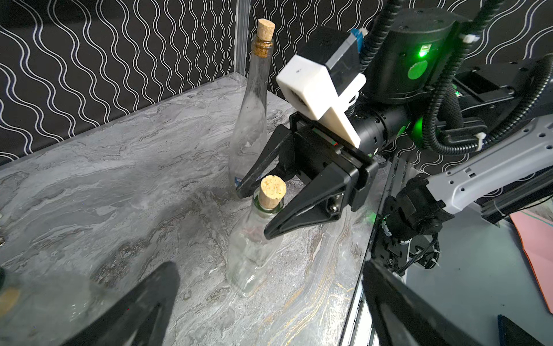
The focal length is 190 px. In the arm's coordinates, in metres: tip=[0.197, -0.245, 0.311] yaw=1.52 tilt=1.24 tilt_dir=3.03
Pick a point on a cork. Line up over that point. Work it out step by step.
Cork: at (273, 186)
Where the gripper would land: (238, 336)
Offset right in the image ≈ 0.004 m
Offset up in the image ≈ 0.070 m
Image right, in the arm's axes = (cos(yaw), sin(yaw)) = (cos(1.52), sin(1.52)) = (0.051, 0.999)
Image up, in the arm's axes = (-sin(yaw), cos(yaw)) = (-0.999, 0.051)
Move = offset right × image right + offset up × image up = 0.004 × (0.051, 0.999) + 0.070 × (-0.999, 0.051) = (-0.070, 0.008) m
Goal = tip + move = (0.197, -0.245) + (-0.070, 0.008) = (0.127, -0.237) m
Distance to move = √((-0.070)² + 0.008²) = 0.070 m
Lined up before moving (within 0.02 m)? 0.070 ≥ 0.02, so no
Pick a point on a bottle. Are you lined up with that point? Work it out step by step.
Bottle: at (248, 141)
Where the gripper would land: (238, 336)
Offset right in the image ≈ -0.022 m (measured in the arm's xy plane; from this camera angle, the point appears right of the landing spot)
Offset up in the image ≈ 0.233 m
Image right, in the arm's axes = (cos(yaw), sin(yaw)) = (cos(1.52), sin(1.52)) = (0.051, 0.999)
Image up, in the arm's axes = (-sin(yaw), cos(yaw)) = (-0.999, 0.051)
Move = offset right × image right + offset up × image up = -0.022 × (0.051, 0.999) + 0.233 × (-0.999, 0.051) = (-0.234, -0.010) m
Goal = tip + move = (0.197, -0.245) + (-0.234, -0.010) = (-0.037, -0.255) m
Distance to move = √((-0.234)² + (-0.010)²) = 0.234 m
Lined up (within 0.02 m)? 0.234 ≥ 0.02, so no
